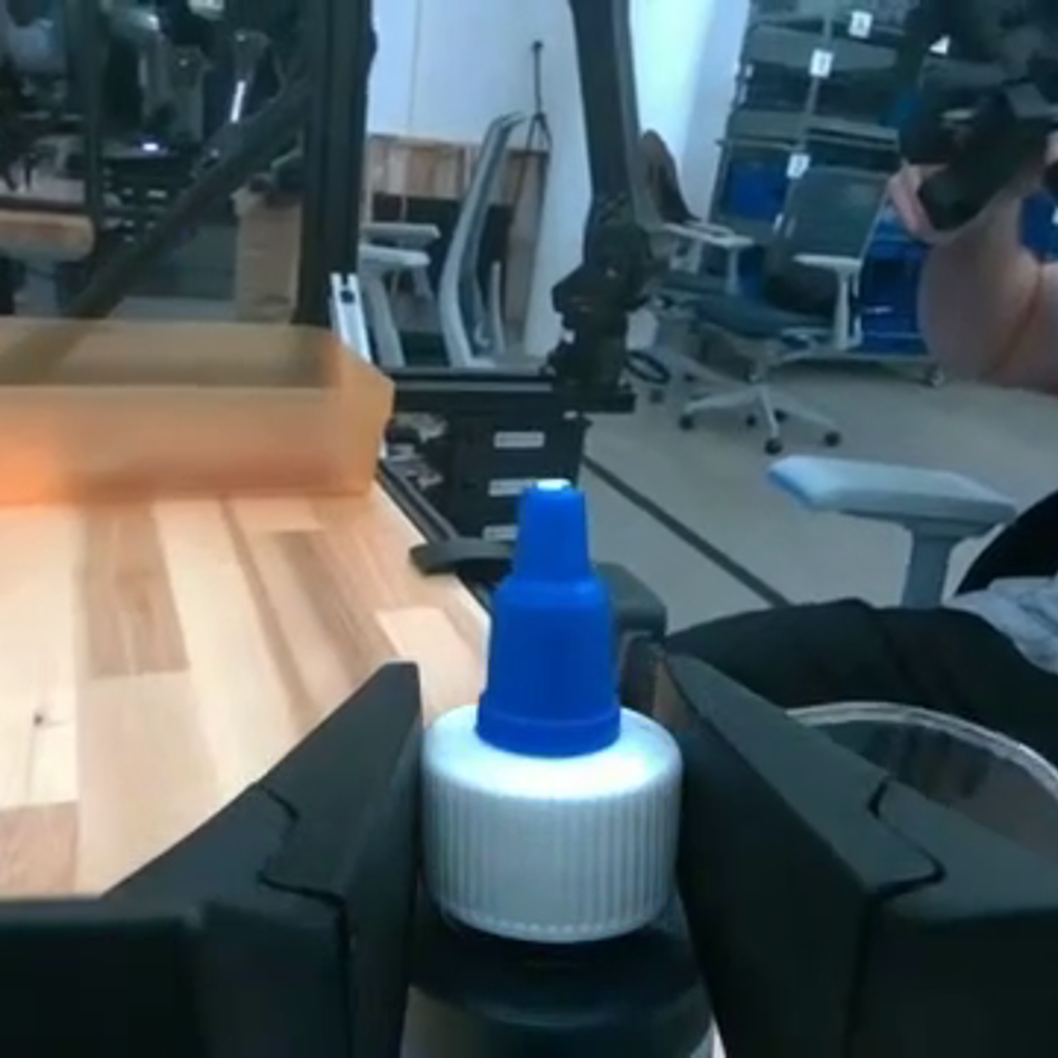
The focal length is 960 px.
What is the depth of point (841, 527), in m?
3.33
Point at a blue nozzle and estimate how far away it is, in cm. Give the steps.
Location: (551, 700)
Opposite edges: (548, 483), (548, 756)
Size in pixels = 756 - 483 = 273 px
True size ≈ 2.6 cm
Depth = focal length * true size / size in pixels = 960 * 2.6 / 273 = 9.1 cm
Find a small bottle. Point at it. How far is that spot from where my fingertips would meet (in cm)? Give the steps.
Where the fingertips would meet: pixel (549, 704), depth ≈ 11.0 cm
Small bottle: pixel (551, 959), depth ≈ 8.9 cm
Forward = object depth - fingertip depth = 8.9 - 11.0 = -2.1 cm
Right of the fingertips ≈ -0.2 cm
Down from the fingertips ≈ 2.0 cm
Total distance = sqrt(forward^2 + right^2 + down^2) = sqrt((-2.1)^2 + (-0.2)^2 + 2.0^2) = 2.9 cm
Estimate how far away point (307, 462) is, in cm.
56.9
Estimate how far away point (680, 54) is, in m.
4.71
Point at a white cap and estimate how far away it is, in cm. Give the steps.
Location: (551, 827)
Opposite edges: (429, 824), (678, 829)
Size in pixels = sqrt((678 - 429)^2 + (829 - 824)^2) = 249 px
True size ≈ 2.3 cm
Depth = focal length * true size / size in pixels = 960 * 2.3 / 249 = 8.9 cm
